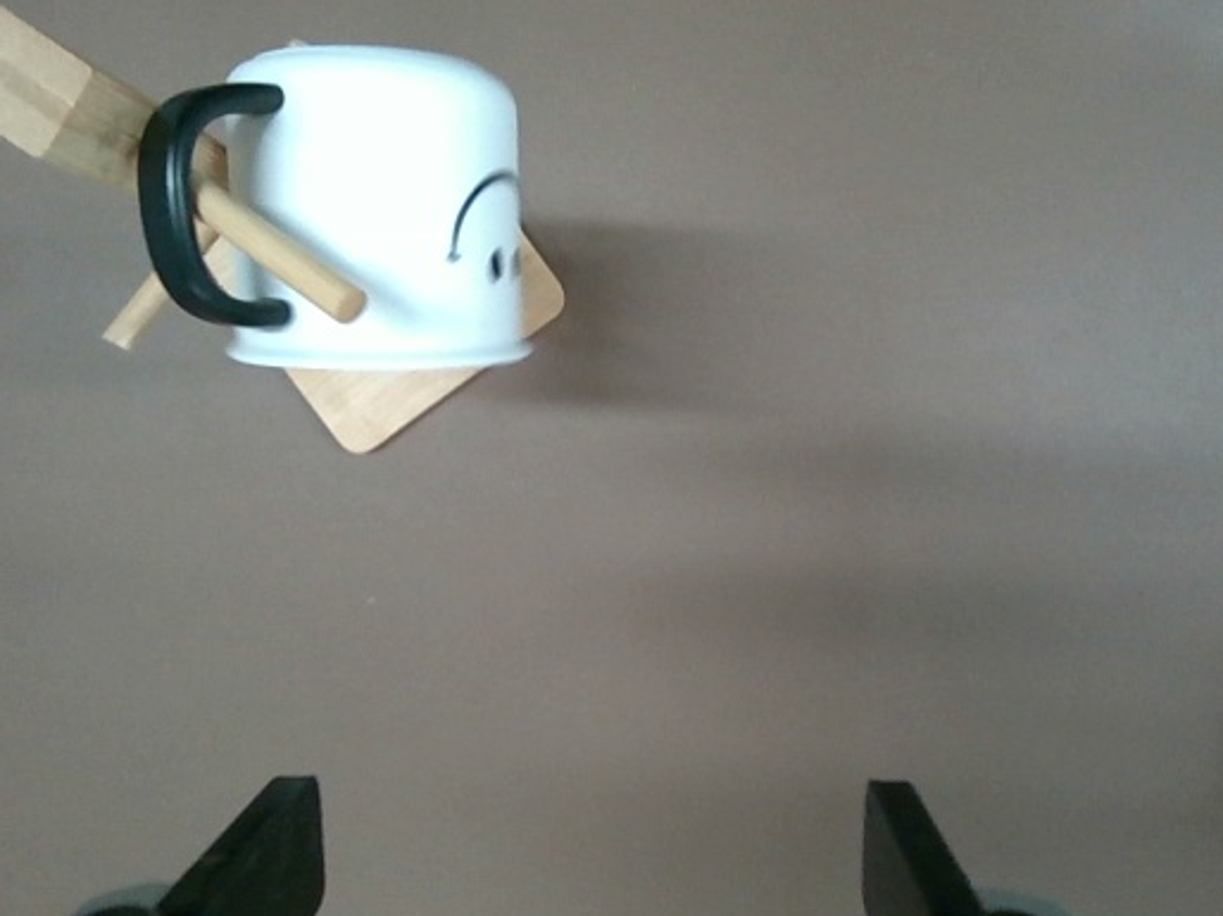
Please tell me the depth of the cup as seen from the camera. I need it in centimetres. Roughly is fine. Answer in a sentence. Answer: Its depth is about 24cm.
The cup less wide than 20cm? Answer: Yep
